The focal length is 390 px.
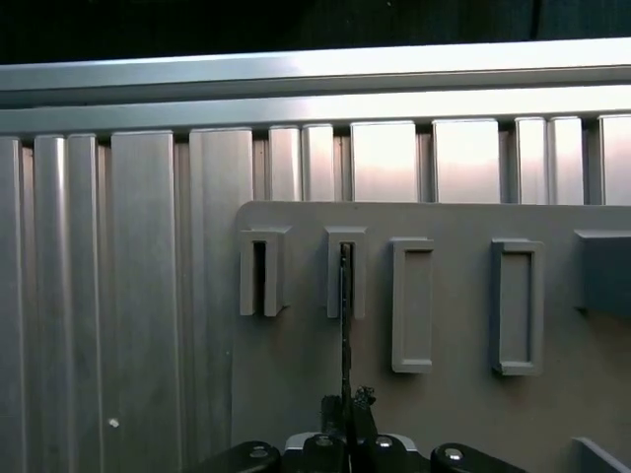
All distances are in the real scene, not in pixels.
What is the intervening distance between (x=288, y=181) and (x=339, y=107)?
0.044 meters

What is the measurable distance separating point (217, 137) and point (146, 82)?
0.145 ft

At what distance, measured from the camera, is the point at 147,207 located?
19.2 cm

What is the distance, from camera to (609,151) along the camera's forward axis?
0.185m

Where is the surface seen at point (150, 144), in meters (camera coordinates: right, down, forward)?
(-0.081, -0.048, 0.192)

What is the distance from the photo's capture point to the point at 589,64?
0.185 metres

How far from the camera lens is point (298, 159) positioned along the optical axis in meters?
0.191

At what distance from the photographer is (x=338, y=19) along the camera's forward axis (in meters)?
0.963

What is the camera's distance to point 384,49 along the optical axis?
7.38 inches

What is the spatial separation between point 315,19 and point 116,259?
963mm

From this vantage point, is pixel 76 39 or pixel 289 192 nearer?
pixel 289 192

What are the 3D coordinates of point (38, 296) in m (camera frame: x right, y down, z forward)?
(-0.138, 0.027, 0.194)

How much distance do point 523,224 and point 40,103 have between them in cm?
24.4

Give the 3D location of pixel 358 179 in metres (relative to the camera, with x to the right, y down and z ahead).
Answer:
(0.021, -0.030, 0.188)

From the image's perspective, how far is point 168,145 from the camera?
0.191 meters

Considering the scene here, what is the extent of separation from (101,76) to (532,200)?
0.718 ft

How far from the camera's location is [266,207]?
0.609ft

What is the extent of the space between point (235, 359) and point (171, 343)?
0.034m

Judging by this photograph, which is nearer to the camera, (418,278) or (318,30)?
(418,278)

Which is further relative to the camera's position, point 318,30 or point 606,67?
point 318,30

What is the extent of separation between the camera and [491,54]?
18.6cm
